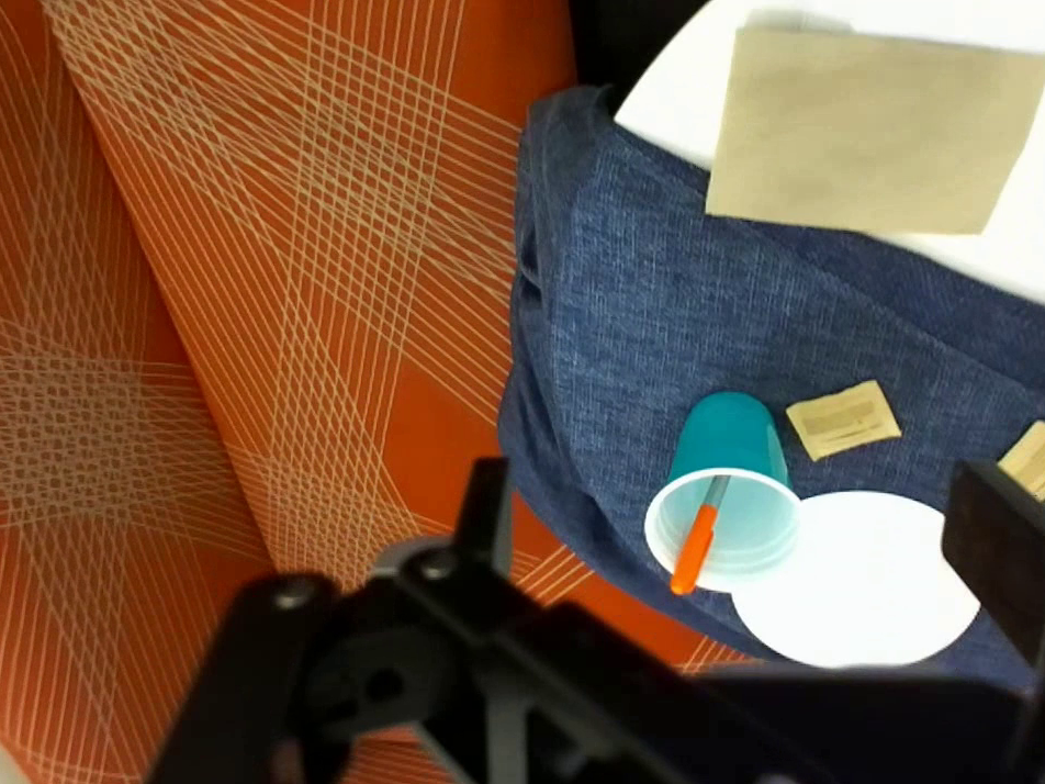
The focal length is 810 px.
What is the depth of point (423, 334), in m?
0.879
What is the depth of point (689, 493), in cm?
54.1
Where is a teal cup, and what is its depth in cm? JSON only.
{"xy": [727, 446], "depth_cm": 48.9}
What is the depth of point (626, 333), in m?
0.554
